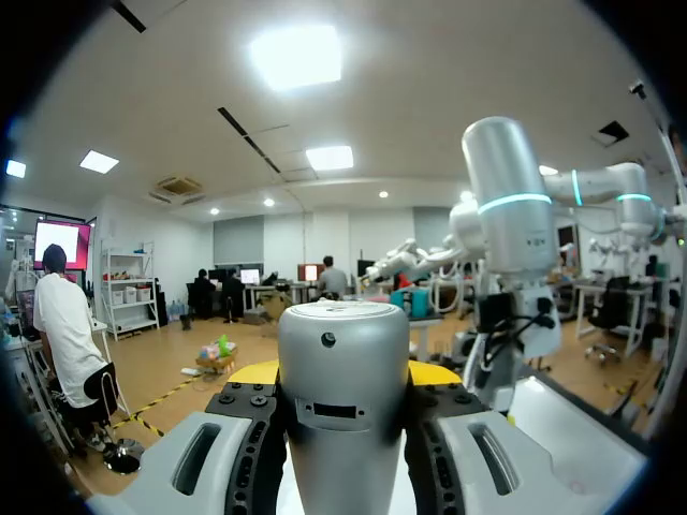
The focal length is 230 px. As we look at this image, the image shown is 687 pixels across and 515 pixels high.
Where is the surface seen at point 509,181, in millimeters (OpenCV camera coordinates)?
(169, -89, 184)

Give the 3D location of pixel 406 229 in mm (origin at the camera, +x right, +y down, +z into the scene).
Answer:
(1223, -782, 4709)

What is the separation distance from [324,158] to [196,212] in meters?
3.332

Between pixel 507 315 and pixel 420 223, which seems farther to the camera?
pixel 420 223

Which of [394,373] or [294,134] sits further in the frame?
[294,134]

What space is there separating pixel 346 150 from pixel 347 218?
2.092 meters

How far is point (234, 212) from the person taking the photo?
4.601 m

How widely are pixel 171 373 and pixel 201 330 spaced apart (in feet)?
6.217

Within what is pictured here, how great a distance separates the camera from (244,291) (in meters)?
4.605

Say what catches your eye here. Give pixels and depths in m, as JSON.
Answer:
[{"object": "silver inspection probe", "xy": [344, 429], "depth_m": 0.064}]

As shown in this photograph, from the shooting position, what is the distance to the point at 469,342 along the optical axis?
1.961m

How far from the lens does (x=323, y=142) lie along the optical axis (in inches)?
99.24

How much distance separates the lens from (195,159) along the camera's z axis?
7.565ft

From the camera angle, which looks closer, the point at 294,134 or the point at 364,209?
the point at 294,134

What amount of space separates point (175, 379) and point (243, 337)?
1686mm

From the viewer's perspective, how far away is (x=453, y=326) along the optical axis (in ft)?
11.362

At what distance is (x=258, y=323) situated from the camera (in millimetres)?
4141

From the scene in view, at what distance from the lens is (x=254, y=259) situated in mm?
4871
